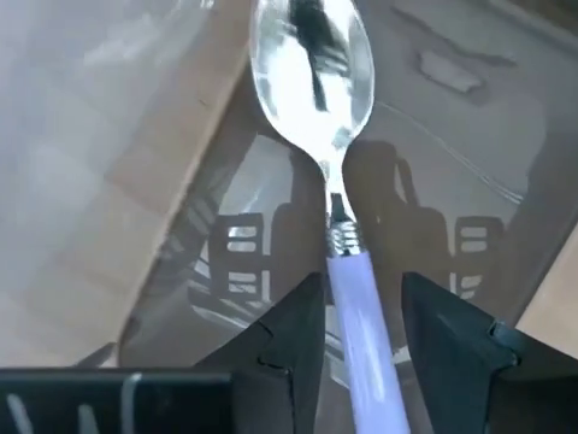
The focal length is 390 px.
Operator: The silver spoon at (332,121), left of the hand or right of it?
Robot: left
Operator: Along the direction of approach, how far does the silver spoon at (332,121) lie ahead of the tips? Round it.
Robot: around 0.02 metres
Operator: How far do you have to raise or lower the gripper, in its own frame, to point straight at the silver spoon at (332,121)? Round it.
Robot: 0.04 metres up
